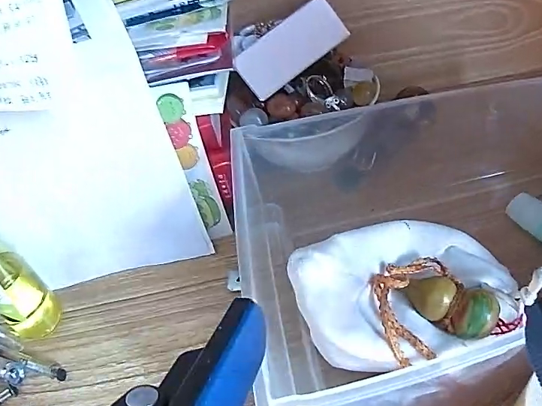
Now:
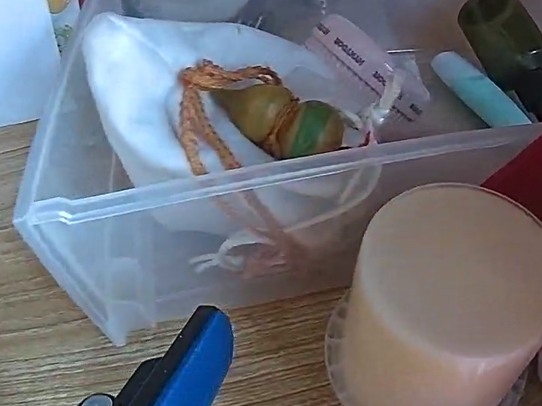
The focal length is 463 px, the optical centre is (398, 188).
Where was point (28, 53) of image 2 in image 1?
[166, 207]
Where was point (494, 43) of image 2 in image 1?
out of view
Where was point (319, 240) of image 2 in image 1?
[478, 382]
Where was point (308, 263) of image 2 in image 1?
[466, 394]
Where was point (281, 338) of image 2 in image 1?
out of view
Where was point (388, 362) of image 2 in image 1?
out of view
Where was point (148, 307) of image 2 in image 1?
out of view
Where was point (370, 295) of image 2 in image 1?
out of view
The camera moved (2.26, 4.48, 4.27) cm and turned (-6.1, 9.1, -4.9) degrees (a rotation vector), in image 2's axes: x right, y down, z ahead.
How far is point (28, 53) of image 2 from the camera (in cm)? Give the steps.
In image 1: (166, 207)
Lens distortion: too large to triangulate
Depth by eye ≈ 17.9 cm
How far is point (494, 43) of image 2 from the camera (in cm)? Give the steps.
In image 1: out of view, so can't triangulate
Depth by eye ≈ 24.8 cm
